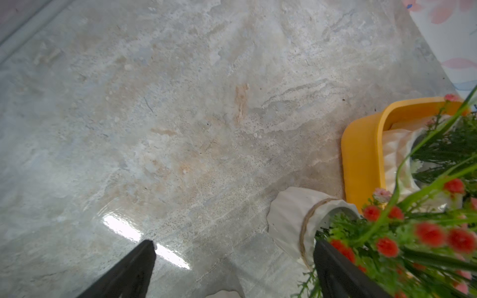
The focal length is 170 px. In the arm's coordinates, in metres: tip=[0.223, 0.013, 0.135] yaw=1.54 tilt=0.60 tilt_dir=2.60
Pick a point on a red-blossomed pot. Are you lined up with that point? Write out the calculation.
Red-blossomed pot: pixel (303, 209)
Spot straight below the gripper: (204, 199)
Error right in the image ≈ 0.100 m
Error up in the image ≈ -0.006 m
Image right, in the arm's axes = (cos(yaw), sin(yaw)) = (cos(1.54), sin(1.54)) = (0.031, 1.000)
Image up, in the arm's axes = (-sin(yaw), cos(yaw)) = (-1.000, 0.031)
Move = error right * image right + error up * image up = 0.100 * (0.031, 1.000) + (-0.006) * (-1.000, 0.031) = (0.009, 0.100) m
New position = tip + move = (0.223, 0.013) + (0.009, 0.100) = (0.232, 0.113) m
Length of the move = sqrt(0.009^2 + 0.100^2) = 0.100 m
Lined up (within 0.02 m)? 0.100 >= 0.02, so no
